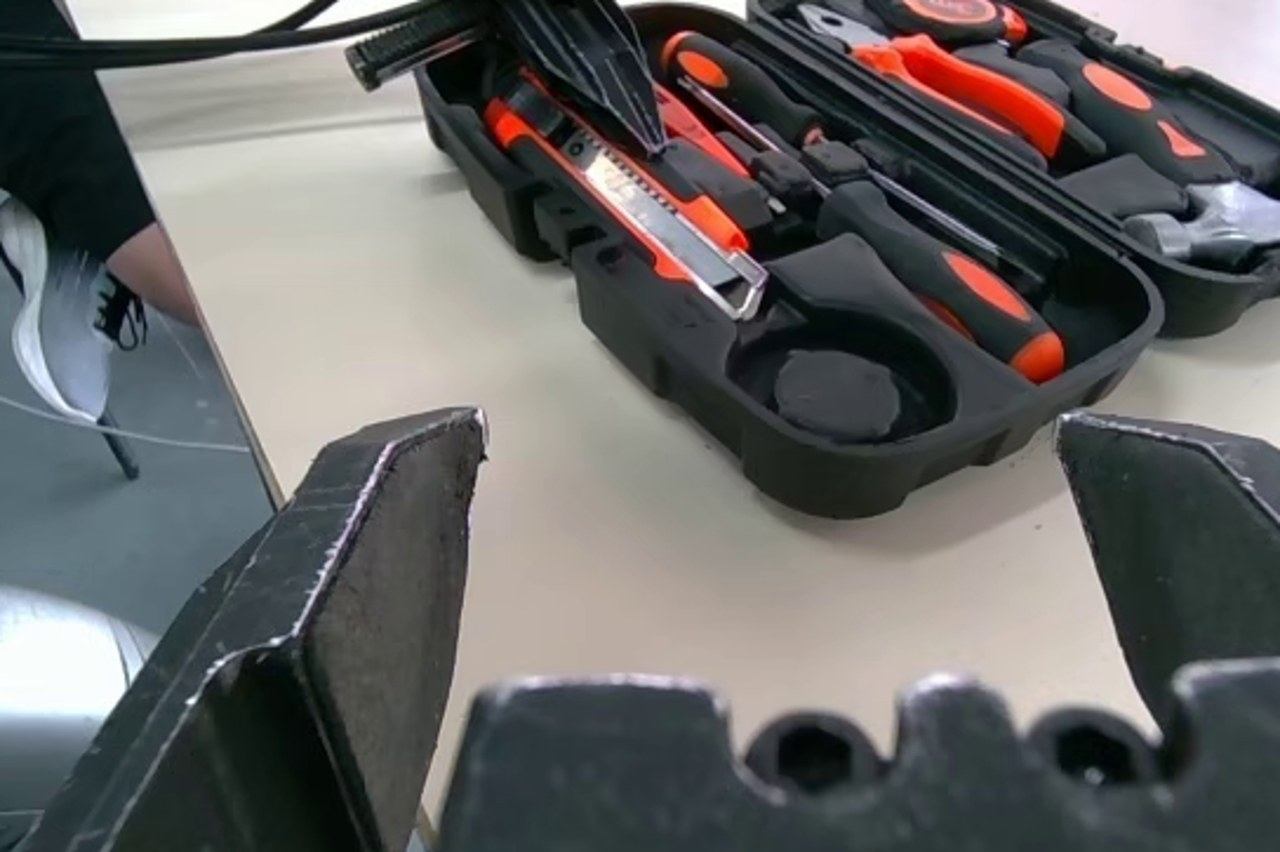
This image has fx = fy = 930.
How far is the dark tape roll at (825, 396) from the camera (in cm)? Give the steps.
True span ≈ 3.2 cm
Edges: (775, 396), (900, 396)
Span in pixels = 900 − 775 = 125 px
Depth = focal length × true span ÷ span in pixels = 930 × 3.2 ÷ 125 = 23.8 cm
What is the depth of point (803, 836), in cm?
4.5
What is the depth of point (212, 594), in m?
0.063
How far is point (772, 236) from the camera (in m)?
0.291
